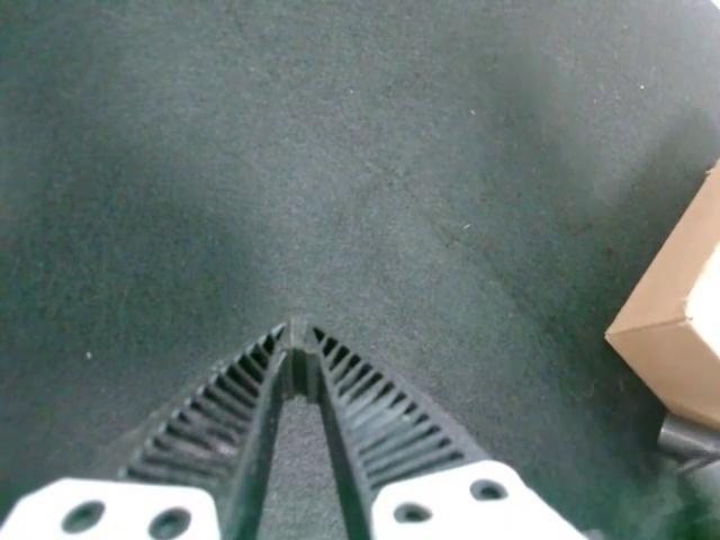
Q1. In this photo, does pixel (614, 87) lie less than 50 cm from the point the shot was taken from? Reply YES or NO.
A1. YES

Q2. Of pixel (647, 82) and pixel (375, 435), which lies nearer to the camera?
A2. pixel (375, 435)

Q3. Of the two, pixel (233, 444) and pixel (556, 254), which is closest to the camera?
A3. pixel (233, 444)

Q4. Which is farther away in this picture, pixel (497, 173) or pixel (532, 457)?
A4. pixel (497, 173)

